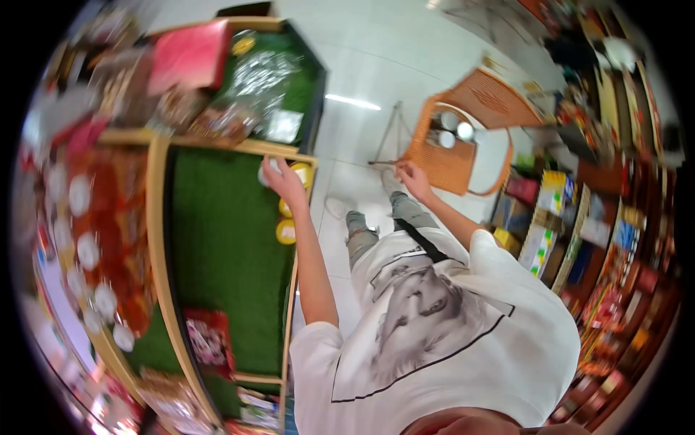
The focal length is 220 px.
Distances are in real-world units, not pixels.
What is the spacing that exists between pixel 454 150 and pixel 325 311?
3.193 feet

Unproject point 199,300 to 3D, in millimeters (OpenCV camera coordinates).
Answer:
(-675, 360, 756)

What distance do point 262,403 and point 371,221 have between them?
1.43m

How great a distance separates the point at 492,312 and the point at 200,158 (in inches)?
34.61

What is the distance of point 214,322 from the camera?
778mm

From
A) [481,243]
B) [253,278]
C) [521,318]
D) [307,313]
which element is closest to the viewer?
[521,318]

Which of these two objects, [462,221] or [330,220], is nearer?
[462,221]

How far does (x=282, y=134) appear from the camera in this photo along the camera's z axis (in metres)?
0.74

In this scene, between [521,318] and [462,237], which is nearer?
[521,318]

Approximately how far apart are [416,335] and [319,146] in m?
1.21

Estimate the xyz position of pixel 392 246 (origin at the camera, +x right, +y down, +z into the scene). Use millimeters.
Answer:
(108, 76, 603)

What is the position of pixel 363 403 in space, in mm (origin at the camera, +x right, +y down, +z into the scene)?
(13, 234, 209)

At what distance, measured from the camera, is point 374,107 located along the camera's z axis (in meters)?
2.64

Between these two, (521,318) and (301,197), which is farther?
(301,197)

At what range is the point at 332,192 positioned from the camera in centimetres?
137.9

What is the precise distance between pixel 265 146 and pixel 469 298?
26.04 inches

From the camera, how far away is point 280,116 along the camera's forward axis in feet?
2.30

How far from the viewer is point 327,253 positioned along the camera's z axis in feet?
4.83

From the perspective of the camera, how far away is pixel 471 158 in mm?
1039

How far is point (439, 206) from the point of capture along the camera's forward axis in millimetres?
525

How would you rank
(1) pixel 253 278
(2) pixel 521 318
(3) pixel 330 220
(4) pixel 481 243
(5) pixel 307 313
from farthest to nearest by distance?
(3) pixel 330 220 > (1) pixel 253 278 > (5) pixel 307 313 > (4) pixel 481 243 > (2) pixel 521 318

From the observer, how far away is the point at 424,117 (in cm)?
76.3

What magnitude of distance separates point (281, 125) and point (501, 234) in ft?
5.36
